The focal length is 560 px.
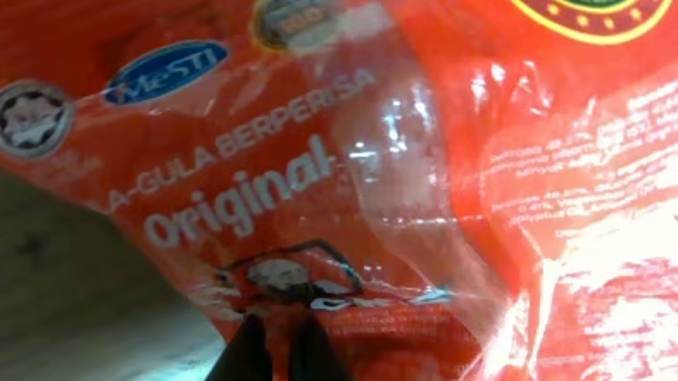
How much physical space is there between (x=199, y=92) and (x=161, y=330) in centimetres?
5.4

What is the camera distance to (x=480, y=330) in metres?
0.098

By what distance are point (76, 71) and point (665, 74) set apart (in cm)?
8.2

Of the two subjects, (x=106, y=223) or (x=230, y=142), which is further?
(x=106, y=223)

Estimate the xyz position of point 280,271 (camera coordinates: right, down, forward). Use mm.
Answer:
(-9, 12, 85)

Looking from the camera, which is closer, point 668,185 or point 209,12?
point 209,12

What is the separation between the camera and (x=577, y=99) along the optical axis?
8.0 cm

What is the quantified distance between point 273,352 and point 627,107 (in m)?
0.063

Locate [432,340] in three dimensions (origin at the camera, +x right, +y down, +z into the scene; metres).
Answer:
(0.015, 0.025, 0.096)

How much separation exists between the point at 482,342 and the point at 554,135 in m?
0.038

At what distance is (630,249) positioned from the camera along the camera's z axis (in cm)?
9.8

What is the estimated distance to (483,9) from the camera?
0.075 meters

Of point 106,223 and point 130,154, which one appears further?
point 106,223

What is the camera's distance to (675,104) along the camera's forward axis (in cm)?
8.5

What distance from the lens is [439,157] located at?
0.266 ft

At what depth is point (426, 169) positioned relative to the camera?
0.082 m

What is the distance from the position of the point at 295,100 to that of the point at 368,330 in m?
0.041

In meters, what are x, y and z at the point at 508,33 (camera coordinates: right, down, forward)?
(0.022, -0.021, 0.076)

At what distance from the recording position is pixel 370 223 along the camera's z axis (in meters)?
0.083

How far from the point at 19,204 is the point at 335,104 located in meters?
0.060

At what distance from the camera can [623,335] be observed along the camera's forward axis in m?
0.108
